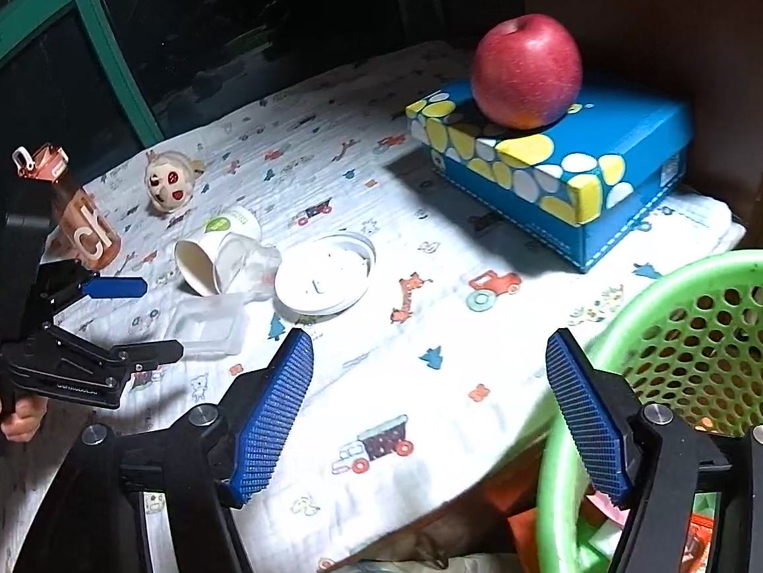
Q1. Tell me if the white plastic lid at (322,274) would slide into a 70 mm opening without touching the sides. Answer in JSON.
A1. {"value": false}

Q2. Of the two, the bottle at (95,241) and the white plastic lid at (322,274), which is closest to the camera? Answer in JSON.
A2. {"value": "white plastic lid"}

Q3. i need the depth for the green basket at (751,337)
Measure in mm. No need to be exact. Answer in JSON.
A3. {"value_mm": 220}

